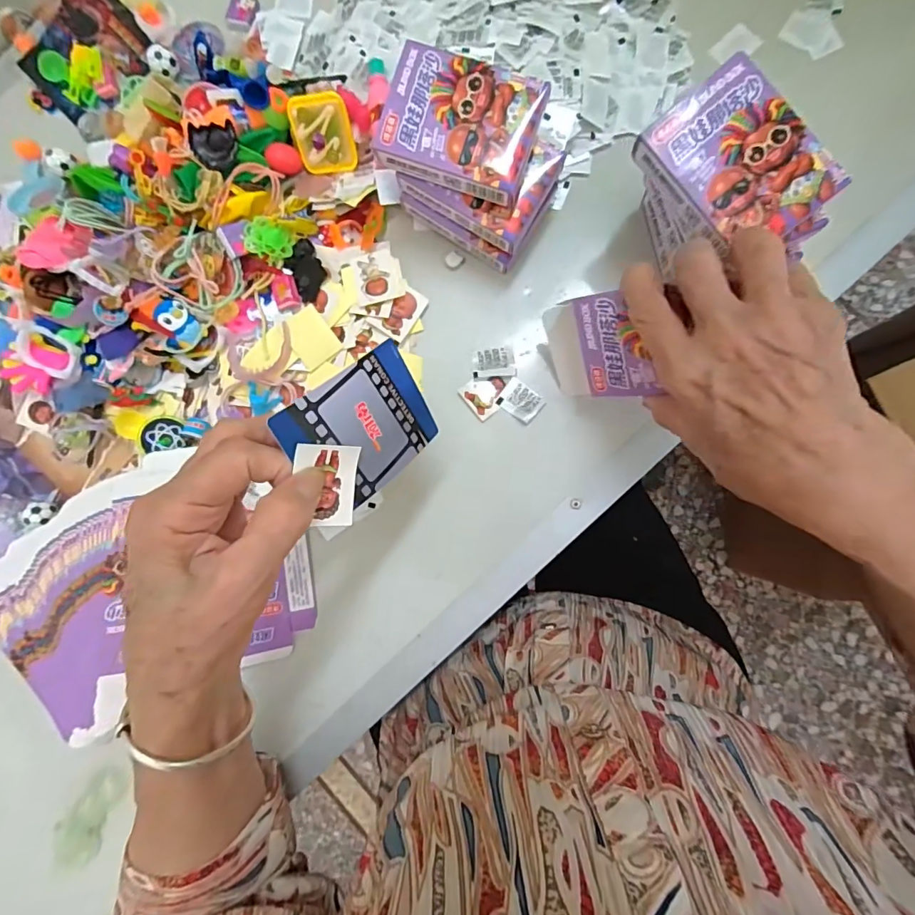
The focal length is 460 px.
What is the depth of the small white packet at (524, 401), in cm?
33.9
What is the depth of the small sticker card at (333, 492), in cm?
22.1
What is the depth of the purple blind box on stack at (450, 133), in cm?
28.6
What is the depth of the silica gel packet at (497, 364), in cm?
34.3
